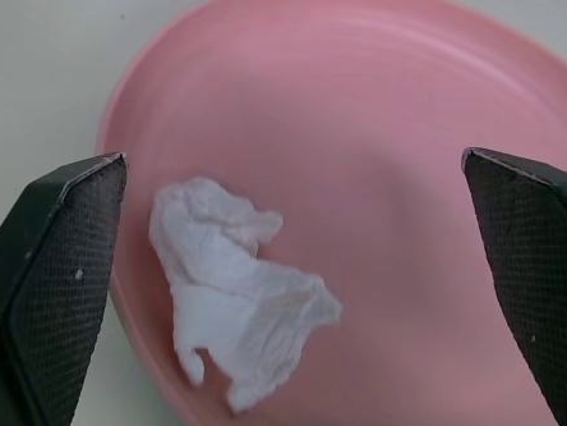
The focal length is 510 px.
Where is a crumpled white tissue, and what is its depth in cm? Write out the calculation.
Location: (230, 291)
Edges: (162, 189), (289, 377)
Apparent size = sqrt((289 - 162)**2 + (377 - 189)**2) = 227 px
Actual size ~ 6.2 cm
Distance = focal length * actual size / apparent size = 510 * 6.2 / 227 = 13.9 cm
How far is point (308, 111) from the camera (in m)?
0.21
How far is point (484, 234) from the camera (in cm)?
9.6
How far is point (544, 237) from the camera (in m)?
0.07
